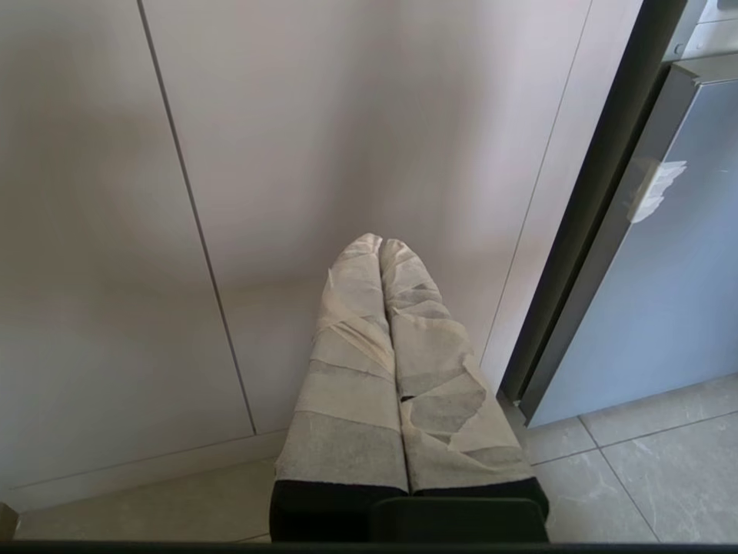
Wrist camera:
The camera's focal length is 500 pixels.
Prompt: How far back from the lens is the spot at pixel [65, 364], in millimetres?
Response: 640

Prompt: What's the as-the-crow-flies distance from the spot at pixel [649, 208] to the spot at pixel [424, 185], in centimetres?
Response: 29.6

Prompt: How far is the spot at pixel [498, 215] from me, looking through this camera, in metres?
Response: 0.719

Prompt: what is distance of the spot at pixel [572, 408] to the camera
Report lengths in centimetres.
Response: 106.7

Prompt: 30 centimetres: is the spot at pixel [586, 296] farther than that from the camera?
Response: Yes.

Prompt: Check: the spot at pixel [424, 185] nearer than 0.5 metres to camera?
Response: No.

